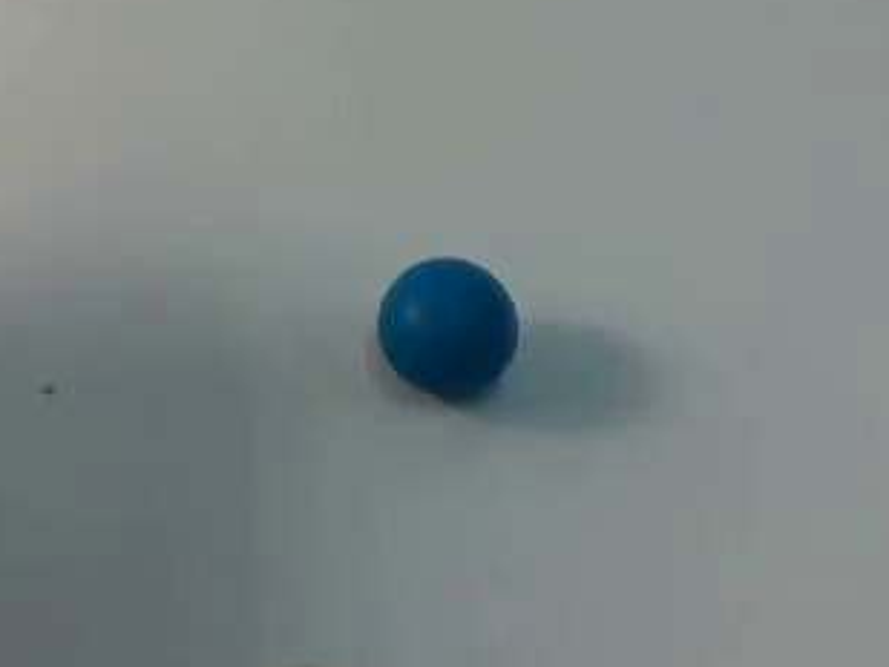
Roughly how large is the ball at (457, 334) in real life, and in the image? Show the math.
Physical span ≈ 4.3 cm
Edge pixels: (390, 289), (507, 368)
Apparent span = √((507 − 390)² + (368 − 289)²) = 141 px
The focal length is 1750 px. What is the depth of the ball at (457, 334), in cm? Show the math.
Distance = focal length × physical span ÷ apparent span = 1750 × 4.3 ÷ 141 = 53.4 cm
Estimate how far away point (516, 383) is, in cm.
56.4
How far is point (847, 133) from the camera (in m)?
0.631
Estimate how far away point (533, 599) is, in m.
0.510
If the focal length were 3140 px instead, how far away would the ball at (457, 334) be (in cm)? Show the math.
Distance = focal length × physical span ÷ apparent span = 3140 × 4.3 ÷ 141 = 95.8 cm
